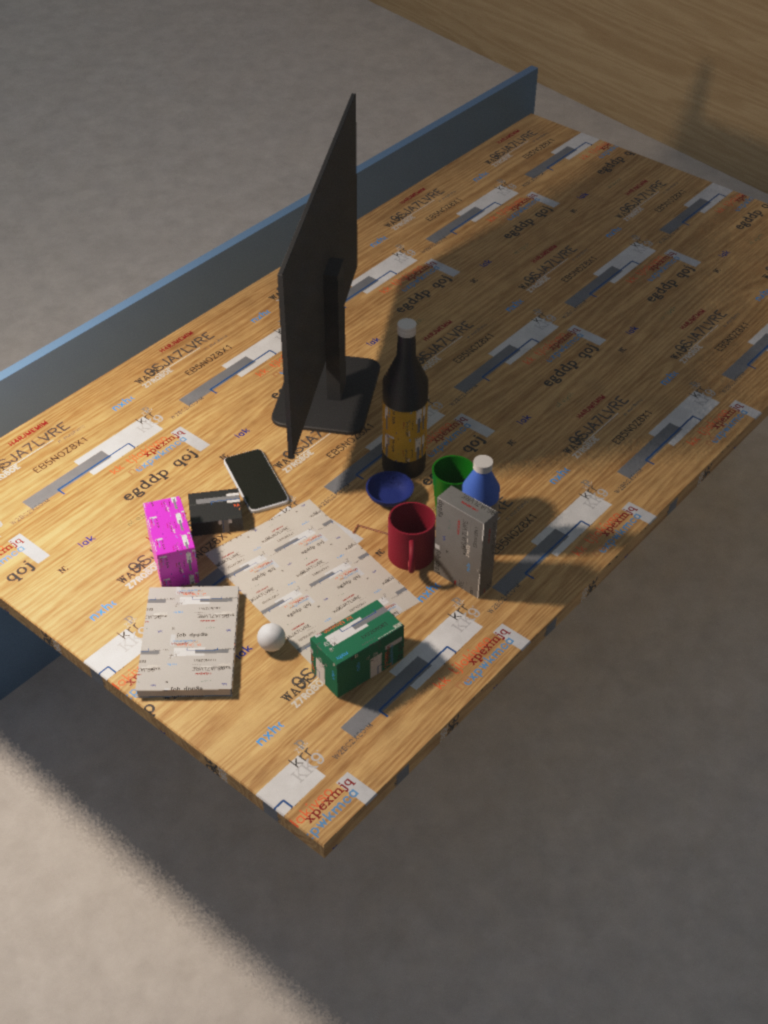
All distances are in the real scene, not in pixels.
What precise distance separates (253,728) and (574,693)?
100.4 cm

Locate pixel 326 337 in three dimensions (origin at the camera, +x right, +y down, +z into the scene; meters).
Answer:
(-0.101, -0.307, 2.303)

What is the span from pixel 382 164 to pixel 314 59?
7.119 ft

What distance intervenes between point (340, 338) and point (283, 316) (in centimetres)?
36.4

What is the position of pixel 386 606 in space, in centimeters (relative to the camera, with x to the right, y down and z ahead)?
(0.4, 14.8, 204.7)

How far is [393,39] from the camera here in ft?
16.16

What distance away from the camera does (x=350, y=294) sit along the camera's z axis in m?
2.66

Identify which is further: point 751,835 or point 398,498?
point 751,835

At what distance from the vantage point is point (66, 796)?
8.229 feet

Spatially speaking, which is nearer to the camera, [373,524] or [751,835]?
[373,524]

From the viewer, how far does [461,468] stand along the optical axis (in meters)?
2.15

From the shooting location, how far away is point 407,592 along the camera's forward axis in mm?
2069

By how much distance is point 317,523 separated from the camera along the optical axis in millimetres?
2180

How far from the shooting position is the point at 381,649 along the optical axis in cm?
191.7

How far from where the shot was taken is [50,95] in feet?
15.04

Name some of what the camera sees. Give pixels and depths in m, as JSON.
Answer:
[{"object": "ball", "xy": [271, 637], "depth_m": 1.951}]

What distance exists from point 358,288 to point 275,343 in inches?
9.68

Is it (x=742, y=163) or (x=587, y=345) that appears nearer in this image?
(x=587, y=345)
